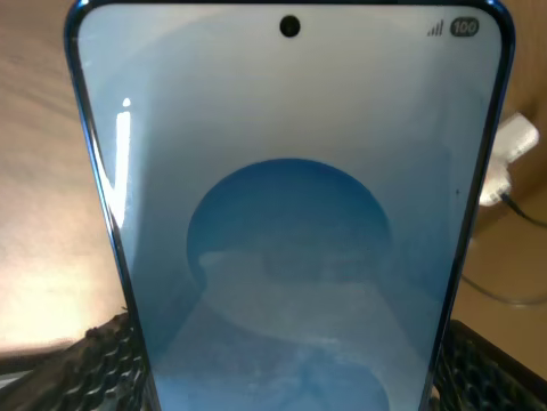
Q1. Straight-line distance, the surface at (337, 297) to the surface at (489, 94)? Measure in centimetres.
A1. 5.3

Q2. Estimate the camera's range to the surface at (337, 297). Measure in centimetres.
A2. 8.6

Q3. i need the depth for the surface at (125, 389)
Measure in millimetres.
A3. 85

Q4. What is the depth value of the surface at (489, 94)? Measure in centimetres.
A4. 6.4

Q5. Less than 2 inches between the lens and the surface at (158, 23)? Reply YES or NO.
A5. NO

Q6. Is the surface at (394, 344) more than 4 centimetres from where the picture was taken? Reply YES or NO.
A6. YES

